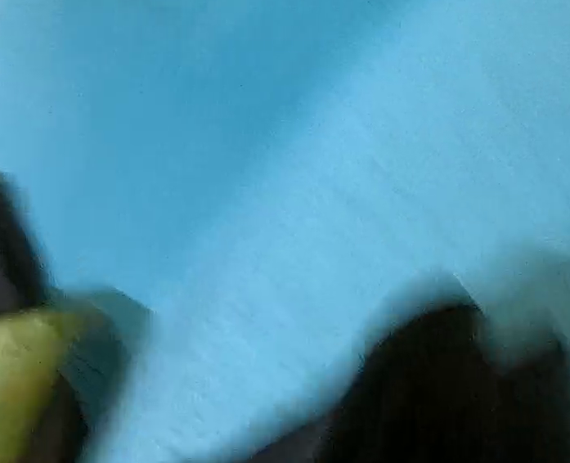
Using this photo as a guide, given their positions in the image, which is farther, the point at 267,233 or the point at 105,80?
the point at 105,80

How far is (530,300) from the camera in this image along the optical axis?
0.170m

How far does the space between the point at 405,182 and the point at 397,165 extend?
0.025 meters

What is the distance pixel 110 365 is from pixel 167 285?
28.6cm

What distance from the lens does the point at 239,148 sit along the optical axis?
632 mm

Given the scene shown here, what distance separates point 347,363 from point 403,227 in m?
0.080

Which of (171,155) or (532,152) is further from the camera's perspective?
(171,155)

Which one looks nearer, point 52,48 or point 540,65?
point 540,65

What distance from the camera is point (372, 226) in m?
0.303

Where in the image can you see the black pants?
(447, 413)

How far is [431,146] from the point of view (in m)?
0.293

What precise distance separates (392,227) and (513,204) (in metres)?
0.087

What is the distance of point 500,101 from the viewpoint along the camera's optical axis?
9.96 inches

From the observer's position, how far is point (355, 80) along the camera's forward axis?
485mm

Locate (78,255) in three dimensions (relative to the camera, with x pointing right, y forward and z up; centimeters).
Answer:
(-34.7, 80.7, -2.7)

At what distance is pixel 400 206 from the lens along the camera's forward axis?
287mm

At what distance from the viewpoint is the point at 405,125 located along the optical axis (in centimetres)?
33.9

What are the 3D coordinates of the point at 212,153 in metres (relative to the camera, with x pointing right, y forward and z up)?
(-0.093, 0.644, 0.103)

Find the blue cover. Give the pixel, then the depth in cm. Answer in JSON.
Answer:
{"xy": [382, 78], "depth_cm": 42.5}
